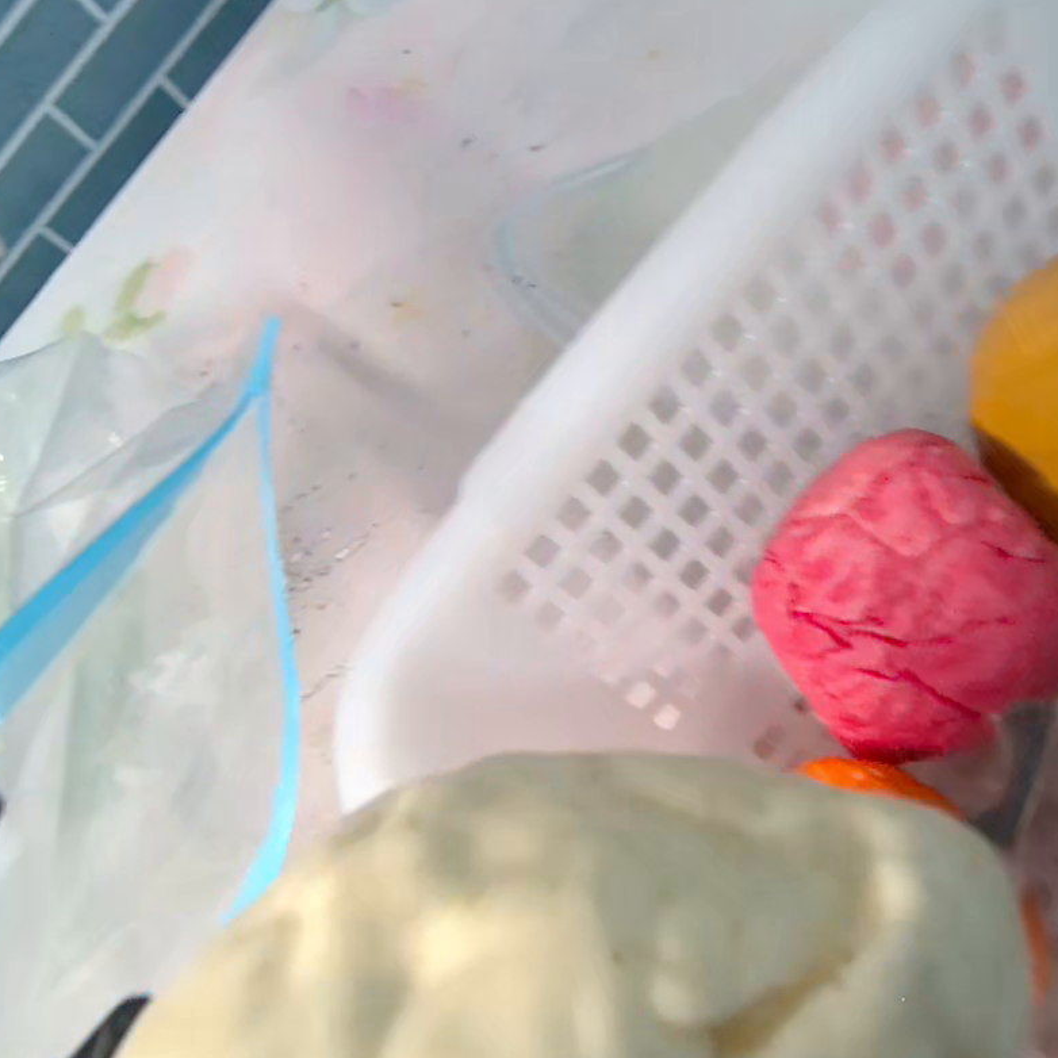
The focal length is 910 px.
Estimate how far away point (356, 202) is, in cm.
45.6
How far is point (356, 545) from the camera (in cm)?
36.6
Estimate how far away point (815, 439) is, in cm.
23.1
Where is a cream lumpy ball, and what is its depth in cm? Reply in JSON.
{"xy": [533, 1014], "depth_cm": 6.2}
